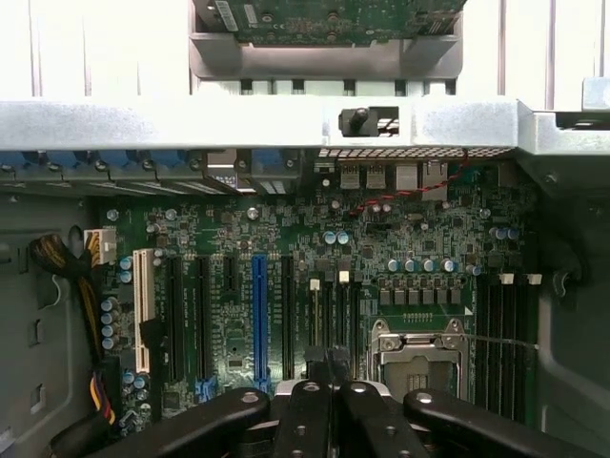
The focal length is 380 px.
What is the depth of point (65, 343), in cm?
24.1
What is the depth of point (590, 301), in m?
0.238
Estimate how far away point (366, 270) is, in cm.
27.6
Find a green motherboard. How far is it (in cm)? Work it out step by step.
Location: (263, 23)
Edges: (224, 22), (454, 22)
Apparent span = 454 - 224 = 230 px
True span: about 14.6 cm
Depth = focal length * true span / apparent span = 380 * 14.6 / 230 = 24.1 cm
